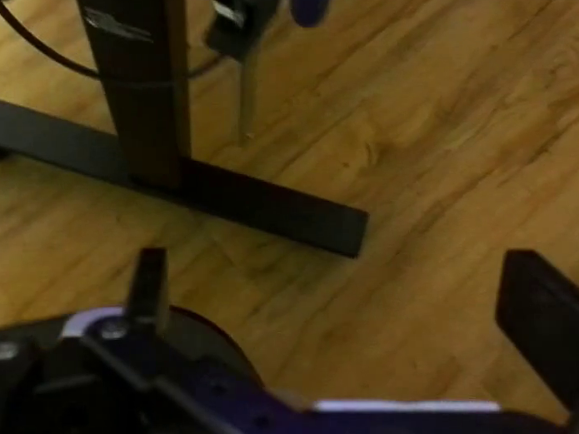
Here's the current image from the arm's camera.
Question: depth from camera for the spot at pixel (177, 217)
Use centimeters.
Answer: 96.7 centimeters

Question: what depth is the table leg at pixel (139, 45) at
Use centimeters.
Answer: 51.9 centimeters

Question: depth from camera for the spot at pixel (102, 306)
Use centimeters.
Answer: 91.2 centimeters

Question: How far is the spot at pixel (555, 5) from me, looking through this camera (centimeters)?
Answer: 117.7 centimeters

